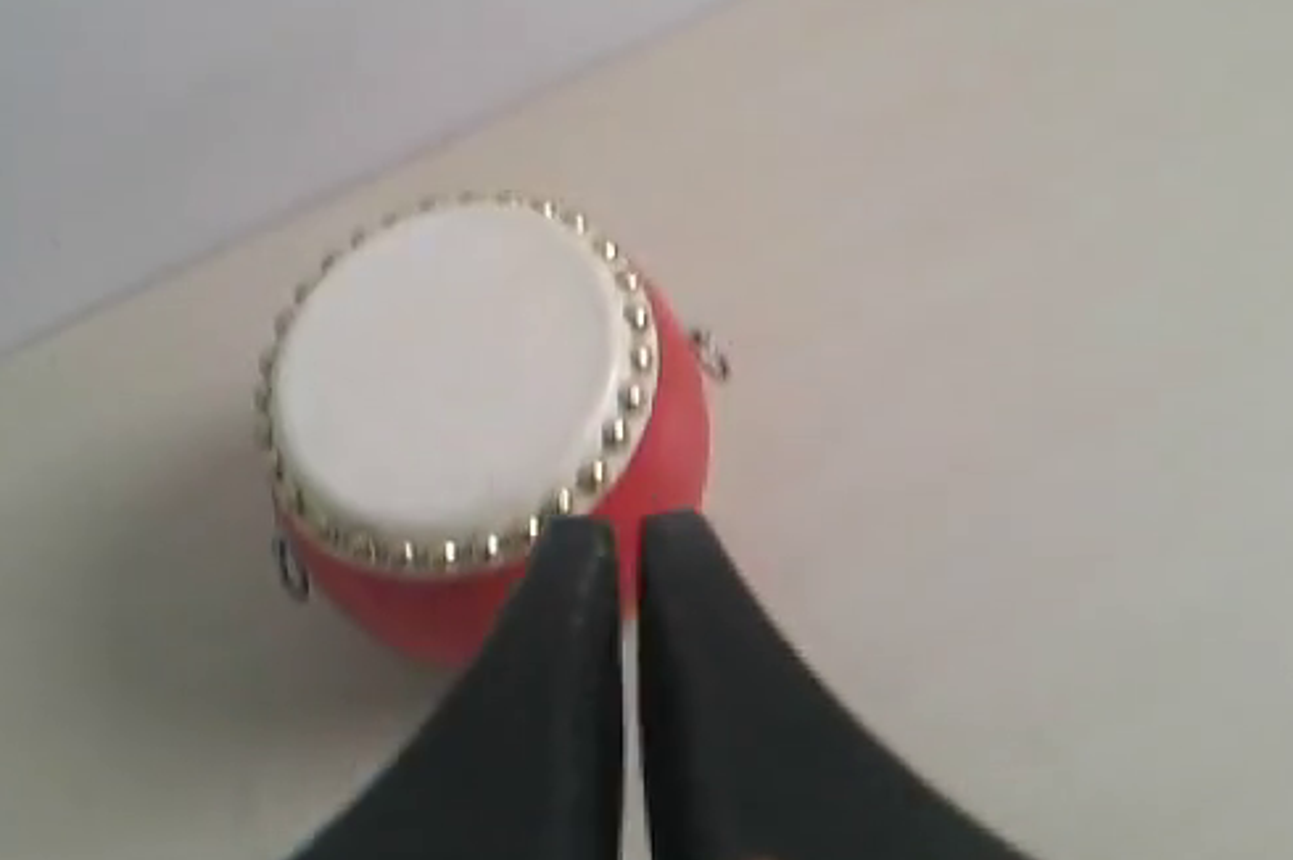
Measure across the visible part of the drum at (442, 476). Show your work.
True size: about 13.4 cm
Opposite edges: (348, 610), (609, 239)
Size in pixels = sqrt((609 - 348)^2 + (610 - 239)^2) = 454 px
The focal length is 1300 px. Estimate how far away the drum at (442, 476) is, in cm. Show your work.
Depth = focal length * true size / size in pixels = 1300 * 13.4 / 454 = 38.4 cm
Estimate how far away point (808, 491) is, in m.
0.45
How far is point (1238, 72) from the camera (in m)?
0.50
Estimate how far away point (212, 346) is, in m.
0.54
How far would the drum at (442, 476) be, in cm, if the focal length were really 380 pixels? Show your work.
Depth = focal length * true size / size in pixels = 380 * 13.4 / 454 = 11.2 cm
